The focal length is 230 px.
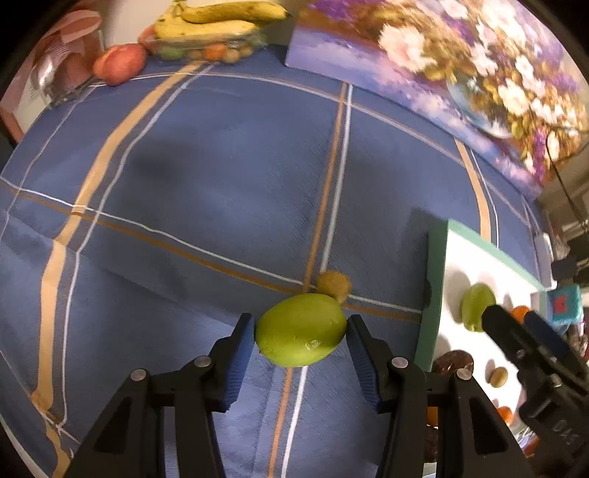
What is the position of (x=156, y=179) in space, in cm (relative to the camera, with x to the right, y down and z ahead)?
(-11.9, -6.7, 15.5)

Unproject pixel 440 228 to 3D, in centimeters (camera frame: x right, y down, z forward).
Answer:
(12.8, -2.7, 17.2)

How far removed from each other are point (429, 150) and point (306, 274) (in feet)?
0.763

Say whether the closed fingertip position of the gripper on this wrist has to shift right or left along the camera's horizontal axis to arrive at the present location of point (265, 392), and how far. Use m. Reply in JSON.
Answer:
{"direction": "left", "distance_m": 0.022}

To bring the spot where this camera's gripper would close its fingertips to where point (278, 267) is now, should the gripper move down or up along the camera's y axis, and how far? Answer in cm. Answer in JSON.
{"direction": "up", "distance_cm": 2.9}

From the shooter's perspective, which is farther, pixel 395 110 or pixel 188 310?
pixel 395 110

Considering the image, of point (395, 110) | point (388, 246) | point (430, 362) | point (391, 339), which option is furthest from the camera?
point (395, 110)

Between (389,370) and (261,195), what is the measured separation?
0.147 meters

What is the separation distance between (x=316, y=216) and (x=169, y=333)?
0.138 meters

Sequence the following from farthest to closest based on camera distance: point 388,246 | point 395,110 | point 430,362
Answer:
point 395,110 → point 388,246 → point 430,362

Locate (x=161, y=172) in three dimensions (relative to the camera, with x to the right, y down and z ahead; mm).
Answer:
(-116, -74, 157)

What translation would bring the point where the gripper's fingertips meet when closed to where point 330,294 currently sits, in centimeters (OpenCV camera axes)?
(2.1, -1.2, 0.8)

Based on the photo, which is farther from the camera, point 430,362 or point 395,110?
point 395,110

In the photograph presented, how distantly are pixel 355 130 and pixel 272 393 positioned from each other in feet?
0.834

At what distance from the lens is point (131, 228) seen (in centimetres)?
14.1

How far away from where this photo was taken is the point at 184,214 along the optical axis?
153 mm

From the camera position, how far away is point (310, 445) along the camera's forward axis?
12.3 centimetres

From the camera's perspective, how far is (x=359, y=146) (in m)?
0.203

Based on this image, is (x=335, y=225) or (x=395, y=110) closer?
(x=335, y=225)

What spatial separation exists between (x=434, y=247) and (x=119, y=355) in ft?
0.891

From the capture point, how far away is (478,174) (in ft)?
0.824

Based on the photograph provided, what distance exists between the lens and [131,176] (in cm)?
15.1

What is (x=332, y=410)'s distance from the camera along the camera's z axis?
135 mm

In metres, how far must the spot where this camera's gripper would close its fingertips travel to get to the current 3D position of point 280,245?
0.055

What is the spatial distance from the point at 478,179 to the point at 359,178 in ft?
0.758

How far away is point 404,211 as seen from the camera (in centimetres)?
19.2

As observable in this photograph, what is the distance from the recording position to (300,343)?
0.354 ft
